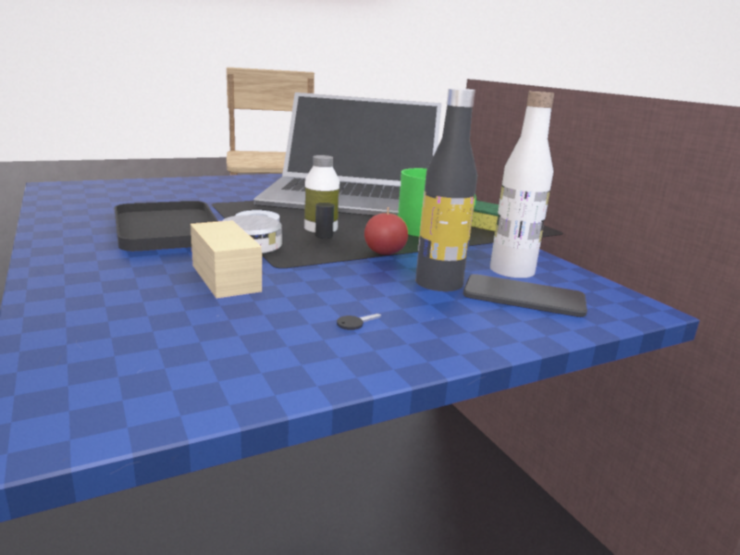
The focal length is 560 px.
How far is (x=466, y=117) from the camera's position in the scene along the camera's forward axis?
62.1cm

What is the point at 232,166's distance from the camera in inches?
95.78

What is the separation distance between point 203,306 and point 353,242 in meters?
0.290

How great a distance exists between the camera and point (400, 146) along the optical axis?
3.891ft

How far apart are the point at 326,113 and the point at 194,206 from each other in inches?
16.23

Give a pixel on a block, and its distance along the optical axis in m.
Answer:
[227, 258], 0.610 m

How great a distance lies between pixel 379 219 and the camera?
76.3 cm

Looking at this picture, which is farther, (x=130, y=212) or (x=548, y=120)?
(x=130, y=212)

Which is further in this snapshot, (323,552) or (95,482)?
(323,552)

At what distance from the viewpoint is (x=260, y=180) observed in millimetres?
1189

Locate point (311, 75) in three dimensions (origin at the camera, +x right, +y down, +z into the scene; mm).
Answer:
(-287, -988, 2742)

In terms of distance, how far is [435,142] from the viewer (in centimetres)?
118.4

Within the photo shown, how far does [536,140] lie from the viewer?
0.688m

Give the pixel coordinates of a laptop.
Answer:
[356, 149]

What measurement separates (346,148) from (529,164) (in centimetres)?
57.4

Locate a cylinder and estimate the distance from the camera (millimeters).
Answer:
[324, 220], 828 millimeters

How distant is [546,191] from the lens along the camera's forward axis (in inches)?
27.76

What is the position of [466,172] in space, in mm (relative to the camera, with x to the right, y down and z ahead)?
(109, -118, 631)

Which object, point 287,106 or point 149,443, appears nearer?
point 149,443

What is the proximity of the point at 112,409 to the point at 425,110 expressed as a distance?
956 mm

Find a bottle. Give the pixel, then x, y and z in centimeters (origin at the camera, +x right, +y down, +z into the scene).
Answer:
[524,193], at (19.3, -10.4, 70.0)
